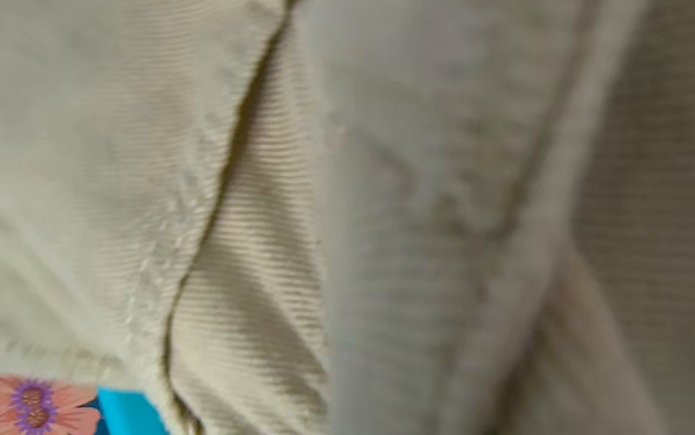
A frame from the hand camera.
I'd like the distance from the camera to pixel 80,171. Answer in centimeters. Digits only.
11.9
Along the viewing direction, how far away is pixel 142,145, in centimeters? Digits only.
11.4
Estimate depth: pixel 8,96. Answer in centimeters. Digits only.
12.7
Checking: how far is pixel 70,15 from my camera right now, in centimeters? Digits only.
12.2
